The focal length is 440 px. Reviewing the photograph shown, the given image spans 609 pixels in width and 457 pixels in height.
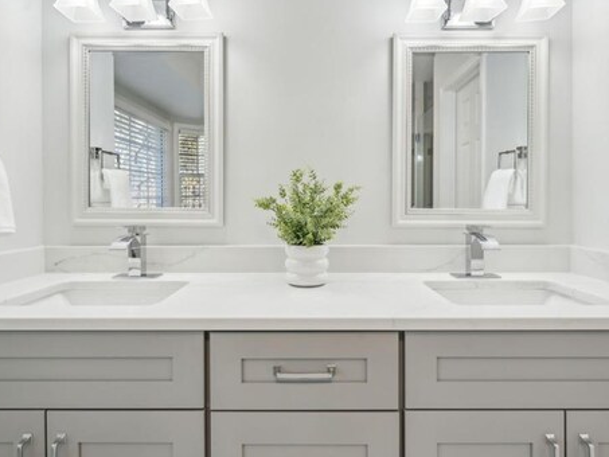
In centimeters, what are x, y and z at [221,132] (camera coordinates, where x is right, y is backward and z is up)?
(-30, -157, 35)

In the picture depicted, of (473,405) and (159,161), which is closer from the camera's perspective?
(473,405)

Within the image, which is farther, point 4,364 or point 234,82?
point 234,82

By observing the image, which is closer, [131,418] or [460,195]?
[131,418]

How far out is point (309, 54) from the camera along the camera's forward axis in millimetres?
1566

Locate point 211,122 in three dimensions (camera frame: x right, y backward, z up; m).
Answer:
(-0.34, -1.57, 0.38)

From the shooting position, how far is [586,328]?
996 mm

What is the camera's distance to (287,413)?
1.03 meters

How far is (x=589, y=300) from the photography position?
126 cm

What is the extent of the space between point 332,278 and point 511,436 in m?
0.69

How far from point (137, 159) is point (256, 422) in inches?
40.2

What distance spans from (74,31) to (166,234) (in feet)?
2.67

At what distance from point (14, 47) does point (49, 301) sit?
0.86 m

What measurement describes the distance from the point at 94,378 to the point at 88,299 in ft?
1.71

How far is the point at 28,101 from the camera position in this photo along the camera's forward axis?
1.52 m

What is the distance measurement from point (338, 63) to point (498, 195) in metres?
0.76

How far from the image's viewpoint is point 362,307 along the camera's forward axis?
3.64 feet

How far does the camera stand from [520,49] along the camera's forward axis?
156 centimetres

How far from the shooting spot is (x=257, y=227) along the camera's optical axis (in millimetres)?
1616

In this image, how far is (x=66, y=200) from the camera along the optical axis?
162 cm

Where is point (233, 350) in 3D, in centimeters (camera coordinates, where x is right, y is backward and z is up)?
(-16, -102, -28)
